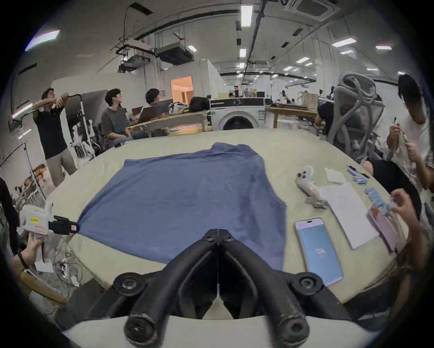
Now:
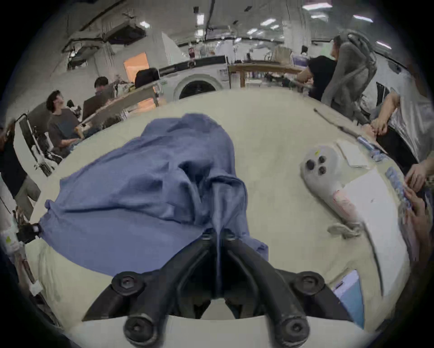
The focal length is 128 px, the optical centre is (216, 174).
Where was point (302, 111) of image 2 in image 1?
[312, 150]
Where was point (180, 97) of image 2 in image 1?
[223, 127]
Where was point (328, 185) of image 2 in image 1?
[306, 183]
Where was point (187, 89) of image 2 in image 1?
[229, 121]
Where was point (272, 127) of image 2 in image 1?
[287, 159]
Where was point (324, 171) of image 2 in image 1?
[304, 177]
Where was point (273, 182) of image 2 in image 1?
[281, 181]
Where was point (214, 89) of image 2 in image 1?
[252, 126]
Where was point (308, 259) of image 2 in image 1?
[293, 209]
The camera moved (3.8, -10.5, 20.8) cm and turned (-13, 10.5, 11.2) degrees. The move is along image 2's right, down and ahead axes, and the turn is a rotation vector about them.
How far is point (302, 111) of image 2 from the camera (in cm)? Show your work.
In image 1: (312, 150)
Lens distortion: too large to triangulate
Estimated depth ≈ 36.8 cm
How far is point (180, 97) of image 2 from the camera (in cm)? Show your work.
In image 1: (223, 127)
Lens distortion: too large to triangulate
Estimated depth ≈ 99.9 cm
